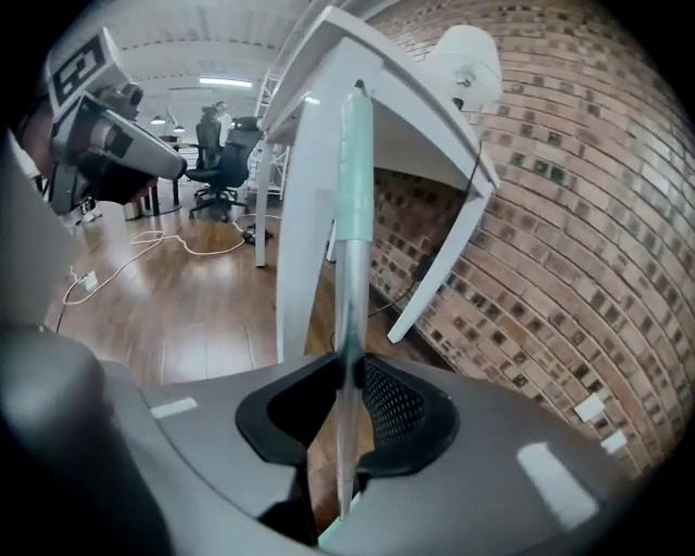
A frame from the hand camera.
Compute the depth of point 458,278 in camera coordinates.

Around 0.55 m.

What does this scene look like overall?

It is a fisheye view of an indoor workspace with a shiny wooden floor and a brick wall on the right. A white table with a lamp on it stands close by, and dark office chairs are in the background. In the foreground, a gripper's dark jaws are around an upright rod.

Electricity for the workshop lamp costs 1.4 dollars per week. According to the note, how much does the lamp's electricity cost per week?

It costs 1.4 dollars per week.

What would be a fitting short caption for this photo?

A gripper holds a slim rod upright near a white table and a brick wall.

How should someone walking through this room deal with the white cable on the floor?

Step over it carefully.

